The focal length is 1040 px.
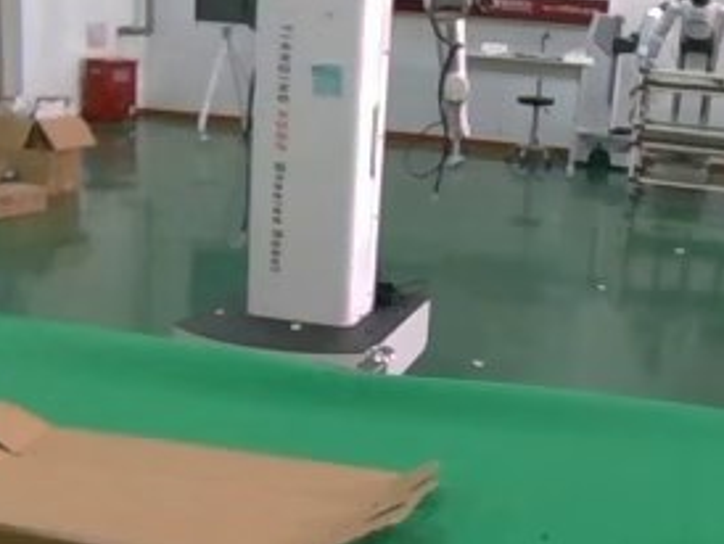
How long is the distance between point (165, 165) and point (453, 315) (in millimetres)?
3034

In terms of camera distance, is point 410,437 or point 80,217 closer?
point 410,437

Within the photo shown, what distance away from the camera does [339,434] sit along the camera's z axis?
73.3cm

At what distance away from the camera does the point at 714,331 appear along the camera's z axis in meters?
3.62

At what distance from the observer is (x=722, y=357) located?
10.950ft

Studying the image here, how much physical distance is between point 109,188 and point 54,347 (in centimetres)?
491.6

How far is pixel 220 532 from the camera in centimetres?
52.6

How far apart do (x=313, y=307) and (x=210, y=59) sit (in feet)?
16.03

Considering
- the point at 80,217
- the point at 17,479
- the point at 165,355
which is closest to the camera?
the point at 17,479

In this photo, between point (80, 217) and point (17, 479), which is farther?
point (80, 217)

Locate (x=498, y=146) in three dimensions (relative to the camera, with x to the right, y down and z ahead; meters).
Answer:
(0.879, -0.800, 6.628)

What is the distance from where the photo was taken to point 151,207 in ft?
17.32

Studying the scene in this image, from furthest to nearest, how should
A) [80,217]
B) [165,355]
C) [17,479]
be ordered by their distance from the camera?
[80,217], [165,355], [17,479]

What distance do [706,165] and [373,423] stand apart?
18.348ft

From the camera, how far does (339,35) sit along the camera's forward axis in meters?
2.49

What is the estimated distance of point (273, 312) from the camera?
268.8 centimetres

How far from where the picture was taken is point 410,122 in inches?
252.85

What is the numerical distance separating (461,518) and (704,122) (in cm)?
562.0

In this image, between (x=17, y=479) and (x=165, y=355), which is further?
(x=165, y=355)

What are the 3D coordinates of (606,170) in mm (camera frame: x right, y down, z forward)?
(1505, -624, 6278)

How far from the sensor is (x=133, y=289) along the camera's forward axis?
399.1 centimetres

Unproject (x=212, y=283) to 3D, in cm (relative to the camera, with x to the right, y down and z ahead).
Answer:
(-56.1, 5.0, 407.3)

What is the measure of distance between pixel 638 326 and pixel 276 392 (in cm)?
305.2
